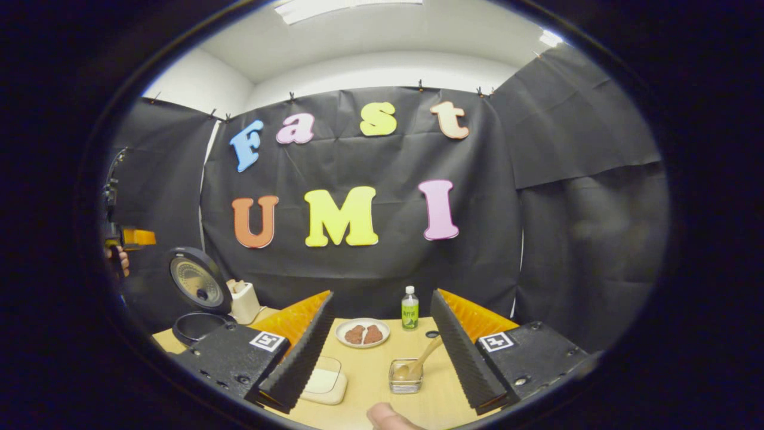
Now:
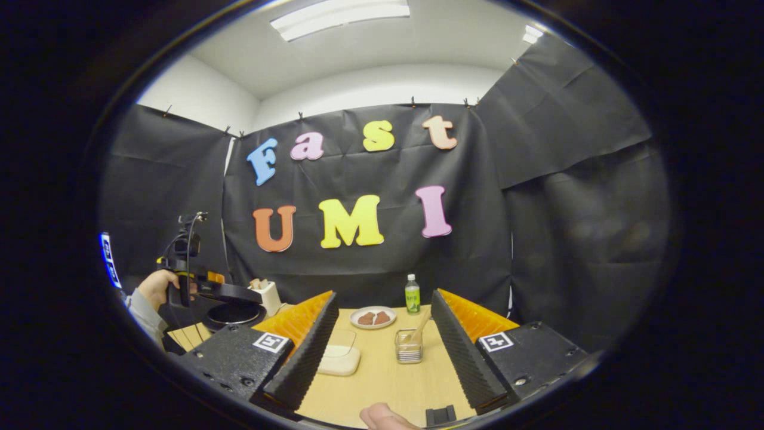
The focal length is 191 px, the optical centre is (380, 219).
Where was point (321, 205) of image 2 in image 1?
[307, 196]
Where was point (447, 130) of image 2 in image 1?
[459, 118]
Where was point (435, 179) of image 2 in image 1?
[442, 172]
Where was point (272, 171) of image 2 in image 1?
[255, 156]
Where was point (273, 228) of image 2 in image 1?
[252, 221]
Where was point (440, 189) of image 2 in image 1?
[448, 184]
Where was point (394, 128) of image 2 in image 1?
[397, 111]
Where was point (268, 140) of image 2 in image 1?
[254, 122]
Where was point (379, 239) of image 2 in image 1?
[373, 238]
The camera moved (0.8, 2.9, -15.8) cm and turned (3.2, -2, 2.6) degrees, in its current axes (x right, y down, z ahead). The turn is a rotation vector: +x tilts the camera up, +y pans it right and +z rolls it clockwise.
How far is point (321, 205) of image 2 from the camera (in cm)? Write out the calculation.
Match in image 1: (307, 196)
Lens distortion: small
Without the rotation = (307, 196) rotated by (-3.2, 2, -2.6) degrees = (314, 210)
Parallax in x = 314 - 321 = -7 px, too small to triangulate
Estimated depth: about 102.8 cm
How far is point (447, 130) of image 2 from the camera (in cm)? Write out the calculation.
Match in image 1: (459, 118)
Lens distortion: too large to triangulate
Estimated depth: about 101.4 cm
